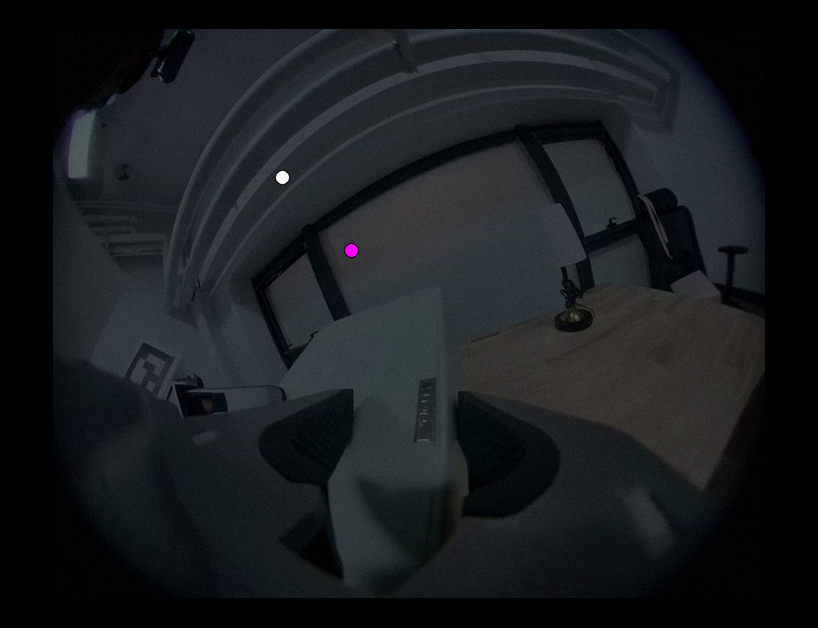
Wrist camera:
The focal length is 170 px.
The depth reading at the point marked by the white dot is 694 mm.
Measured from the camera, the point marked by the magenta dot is 1098 mm away.
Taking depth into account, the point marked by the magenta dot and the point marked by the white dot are 647 mm apart.
